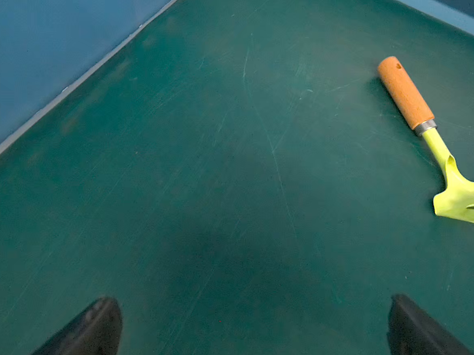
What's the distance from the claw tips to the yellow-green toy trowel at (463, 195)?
From the end effector fingertips to the yellow-green toy trowel at (463, 195) it is 22.0 centimeters.
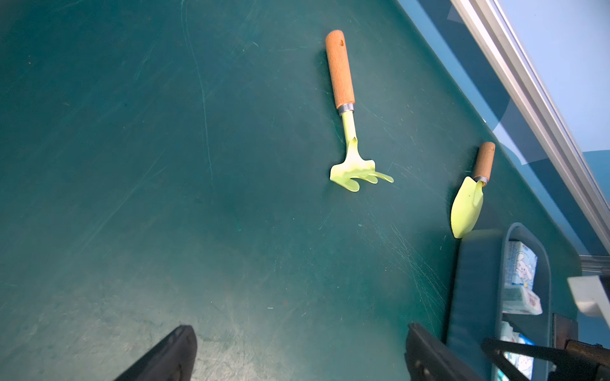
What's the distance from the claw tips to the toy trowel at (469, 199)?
From the end effector fingertips to the toy trowel at (469, 199) it is 37.4 centimeters.
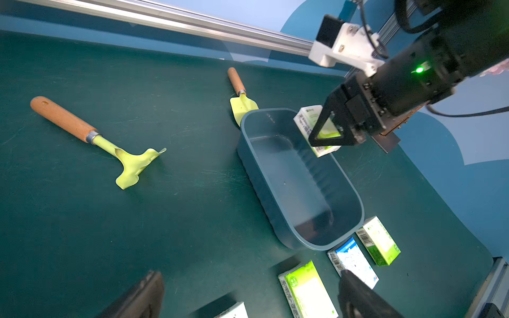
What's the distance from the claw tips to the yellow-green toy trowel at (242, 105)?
From the end effector fingertips to the yellow-green toy trowel at (242, 105) it is 34.0 centimeters.
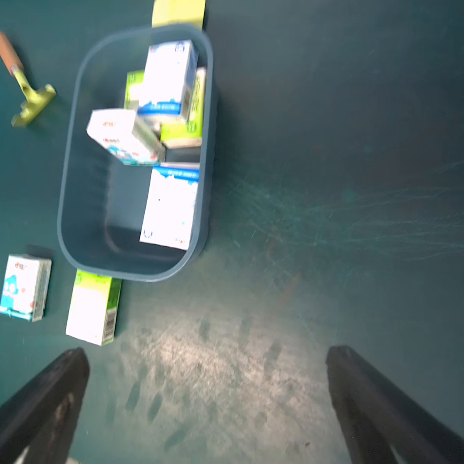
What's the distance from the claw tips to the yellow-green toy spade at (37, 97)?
From the end effector fingertips to the yellow-green toy spade at (37, 97) it is 44.6 centimeters.
